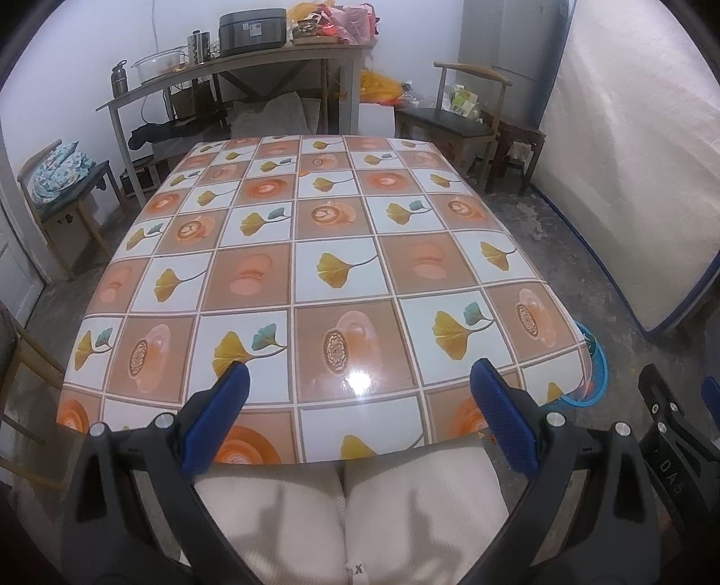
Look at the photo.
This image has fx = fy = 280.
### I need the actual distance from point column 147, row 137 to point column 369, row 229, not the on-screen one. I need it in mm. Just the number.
1337

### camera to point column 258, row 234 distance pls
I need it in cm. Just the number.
36.2

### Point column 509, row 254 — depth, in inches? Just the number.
14.0

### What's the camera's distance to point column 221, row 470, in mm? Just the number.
186

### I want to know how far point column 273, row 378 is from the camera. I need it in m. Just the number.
0.236

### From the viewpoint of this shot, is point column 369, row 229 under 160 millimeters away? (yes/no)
no

